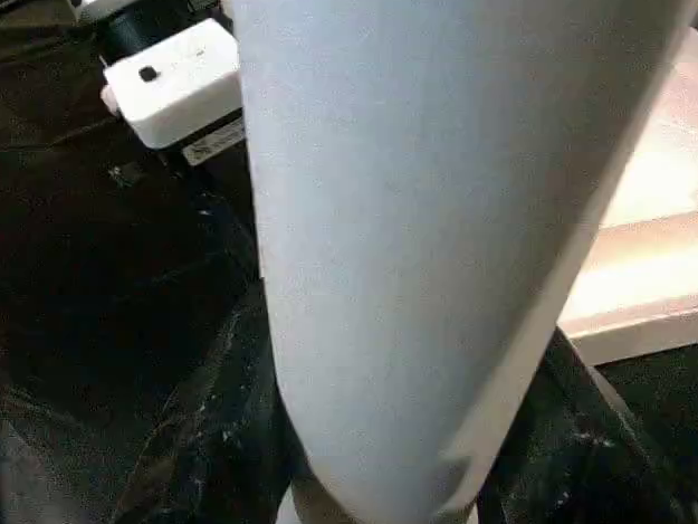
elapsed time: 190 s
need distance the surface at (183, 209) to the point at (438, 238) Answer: ~10.7 inches.
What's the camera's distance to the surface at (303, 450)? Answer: ~2.9 inches.
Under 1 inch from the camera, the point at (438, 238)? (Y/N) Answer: N.
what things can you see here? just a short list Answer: big pale cylinder-like object, small white box-shaped device, black plastic-looking sheeting, pale flat surface
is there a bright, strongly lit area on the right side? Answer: yes, there is
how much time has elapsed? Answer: 190 seconds
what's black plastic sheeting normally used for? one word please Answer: covering
